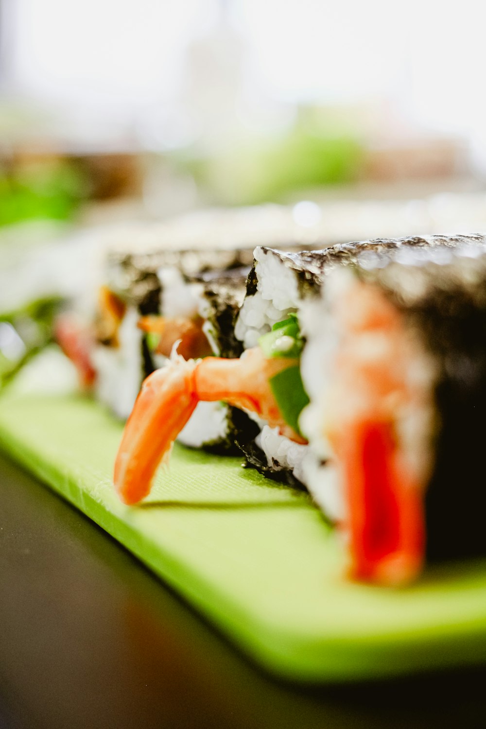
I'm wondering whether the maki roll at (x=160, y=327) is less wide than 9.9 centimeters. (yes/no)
yes

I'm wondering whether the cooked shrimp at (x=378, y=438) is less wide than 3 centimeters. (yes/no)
yes

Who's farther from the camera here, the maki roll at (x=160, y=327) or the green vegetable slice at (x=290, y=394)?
I think the maki roll.

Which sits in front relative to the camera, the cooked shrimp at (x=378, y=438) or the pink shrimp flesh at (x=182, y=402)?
That would be the cooked shrimp.

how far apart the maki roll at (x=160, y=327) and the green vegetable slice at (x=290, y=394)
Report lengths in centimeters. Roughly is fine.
About 7 centimeters apart.

